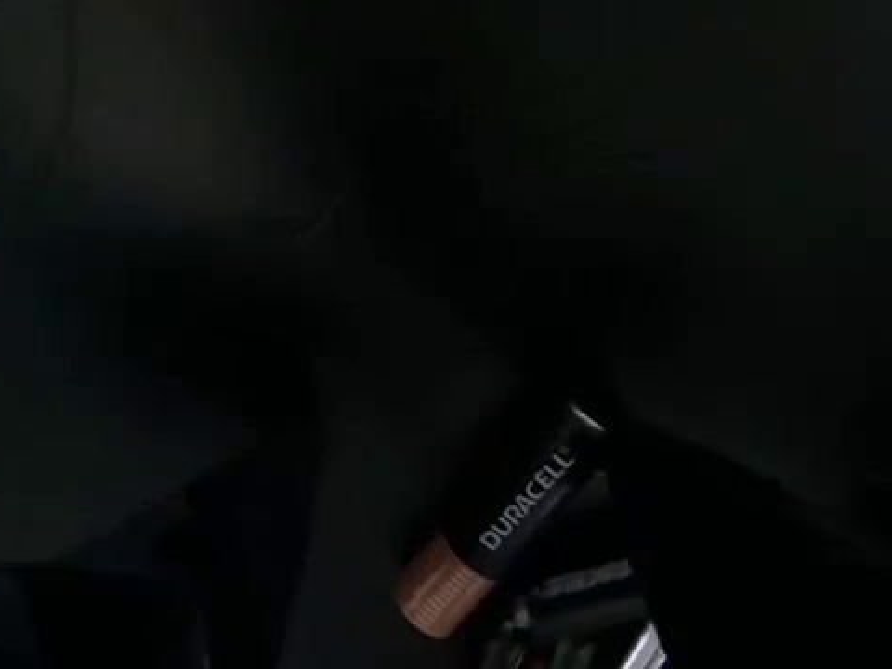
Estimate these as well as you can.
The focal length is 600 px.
Could a parallel gripper set to 1 in close around the dark copper-tipped battery? Yes or no?

yes

